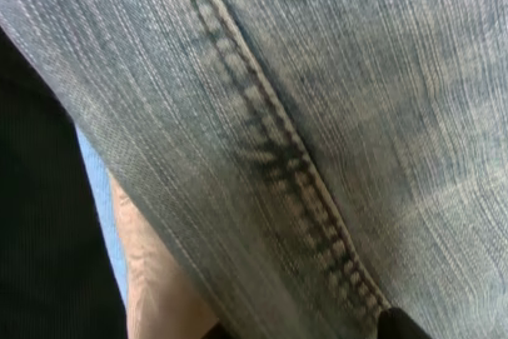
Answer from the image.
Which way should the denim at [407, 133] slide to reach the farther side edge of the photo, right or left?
Left.
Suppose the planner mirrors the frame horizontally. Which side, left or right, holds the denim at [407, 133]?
Left.
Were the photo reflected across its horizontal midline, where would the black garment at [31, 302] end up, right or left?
Left.
